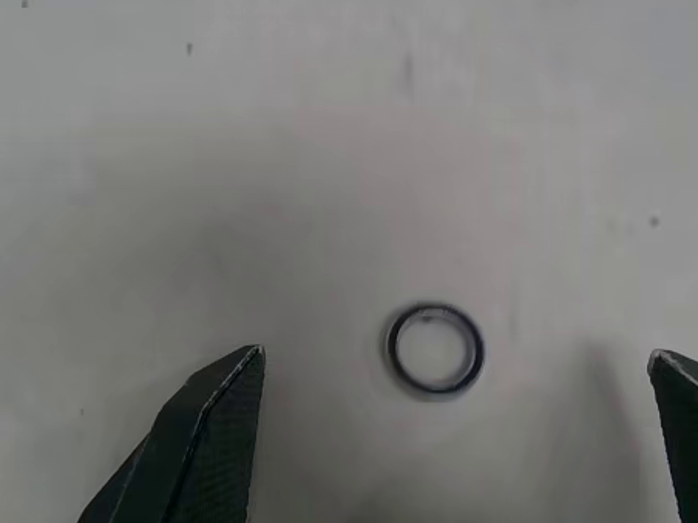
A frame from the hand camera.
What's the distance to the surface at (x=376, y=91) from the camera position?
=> 0.145 m
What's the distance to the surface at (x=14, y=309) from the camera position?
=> 0.114 m
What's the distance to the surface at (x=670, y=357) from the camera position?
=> 0.097 m
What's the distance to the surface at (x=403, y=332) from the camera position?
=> 0.116 m
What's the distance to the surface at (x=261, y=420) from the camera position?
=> 0.107 m
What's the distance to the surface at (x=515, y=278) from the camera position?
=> 0.124 m
